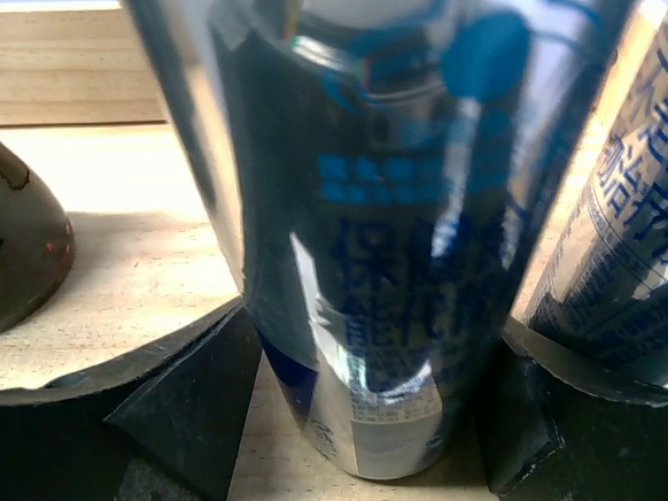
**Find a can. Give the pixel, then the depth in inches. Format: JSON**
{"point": [367, 201], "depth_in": 2.1}

